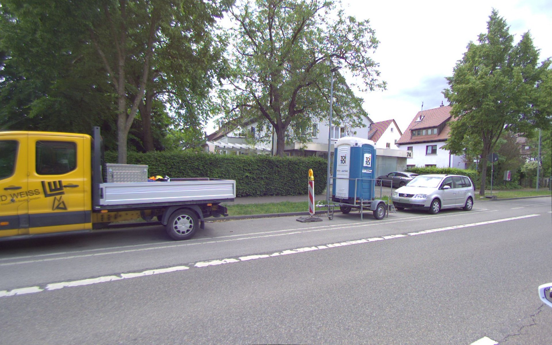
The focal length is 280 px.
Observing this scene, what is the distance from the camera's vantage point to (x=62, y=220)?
5.28 meters

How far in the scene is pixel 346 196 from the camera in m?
9.89

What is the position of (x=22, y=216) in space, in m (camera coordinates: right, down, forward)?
(-4.45, 0.71, 4.94)

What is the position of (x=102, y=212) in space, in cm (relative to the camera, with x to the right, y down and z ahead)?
(-368, 77, 592)

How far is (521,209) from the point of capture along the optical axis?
12.7 meters

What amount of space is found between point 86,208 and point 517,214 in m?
14.2

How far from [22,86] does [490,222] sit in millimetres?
16445

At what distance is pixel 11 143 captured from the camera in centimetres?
492

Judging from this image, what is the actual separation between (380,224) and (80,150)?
7791 mm

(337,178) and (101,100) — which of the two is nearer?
(337,178)

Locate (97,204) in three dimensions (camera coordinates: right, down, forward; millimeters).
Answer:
(-3486, 557, 5459)

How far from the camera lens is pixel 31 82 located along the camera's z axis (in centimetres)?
1004

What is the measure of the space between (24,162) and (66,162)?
61 cm

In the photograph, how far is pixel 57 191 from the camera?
5.18 m

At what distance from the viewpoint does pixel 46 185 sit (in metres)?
5.16

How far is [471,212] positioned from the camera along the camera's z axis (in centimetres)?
1143

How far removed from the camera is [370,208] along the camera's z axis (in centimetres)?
996

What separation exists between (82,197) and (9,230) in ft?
3.77

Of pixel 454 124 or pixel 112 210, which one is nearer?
pixel 112 210

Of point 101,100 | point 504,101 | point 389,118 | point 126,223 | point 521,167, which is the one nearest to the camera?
point 126,223

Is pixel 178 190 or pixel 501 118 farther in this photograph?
pixel 501 118

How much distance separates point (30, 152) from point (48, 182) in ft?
1.92

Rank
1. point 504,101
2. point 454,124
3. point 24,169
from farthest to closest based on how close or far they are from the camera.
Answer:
1. point 454,124
2. point 504,101
3. point 24,169
